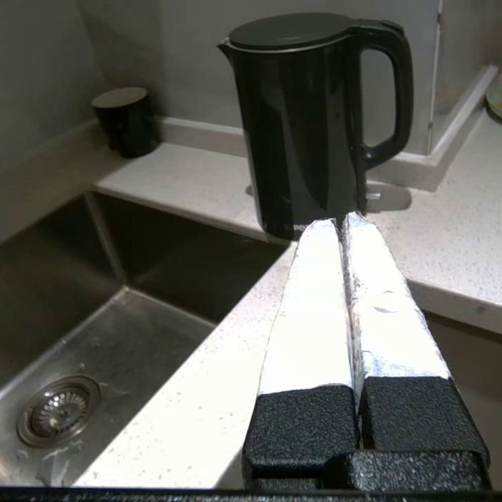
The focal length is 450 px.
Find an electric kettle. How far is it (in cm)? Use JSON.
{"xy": [308, 132], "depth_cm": 47.5}
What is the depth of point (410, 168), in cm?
60.0
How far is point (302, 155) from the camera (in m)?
0.492
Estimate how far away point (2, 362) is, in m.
0.680
